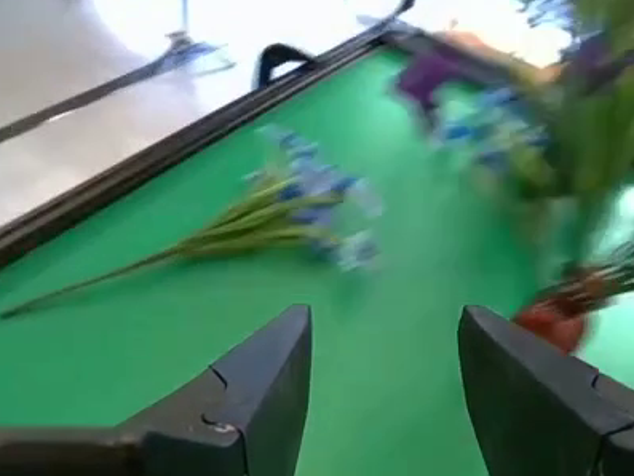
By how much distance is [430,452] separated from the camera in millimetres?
305

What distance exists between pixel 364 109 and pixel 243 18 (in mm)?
2132

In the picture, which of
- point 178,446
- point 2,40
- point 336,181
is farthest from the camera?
point 2,40

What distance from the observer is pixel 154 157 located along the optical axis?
458 mm

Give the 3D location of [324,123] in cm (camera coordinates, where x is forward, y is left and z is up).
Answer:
(53.3, -0.9, 11.8)

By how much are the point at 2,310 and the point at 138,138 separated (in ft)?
4.974

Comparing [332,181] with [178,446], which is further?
[332,181]

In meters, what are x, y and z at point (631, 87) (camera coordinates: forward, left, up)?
(0.218, -0.137, 0.066)

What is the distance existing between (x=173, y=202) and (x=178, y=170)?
0.143ft

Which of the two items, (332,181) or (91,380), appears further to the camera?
(332,181)

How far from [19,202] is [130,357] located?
1.366m

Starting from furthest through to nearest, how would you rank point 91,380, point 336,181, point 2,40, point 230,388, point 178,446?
point 2,40 → point 336,181 → point 91,380 → point 230,388 → point 178,446

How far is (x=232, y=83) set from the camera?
2059mm

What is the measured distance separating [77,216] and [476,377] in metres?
0.379

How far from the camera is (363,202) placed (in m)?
0.443

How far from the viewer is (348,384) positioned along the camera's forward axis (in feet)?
1.082

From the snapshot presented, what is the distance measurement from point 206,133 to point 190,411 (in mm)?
456

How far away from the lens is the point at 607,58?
0.709 ft

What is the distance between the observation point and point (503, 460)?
8.1cm

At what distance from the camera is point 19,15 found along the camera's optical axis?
7.078 ft

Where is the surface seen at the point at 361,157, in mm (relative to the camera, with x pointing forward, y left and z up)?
(503, -44, 78)

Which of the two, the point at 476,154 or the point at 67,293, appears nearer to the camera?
the point at 67,293

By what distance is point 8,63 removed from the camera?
75.64 inches
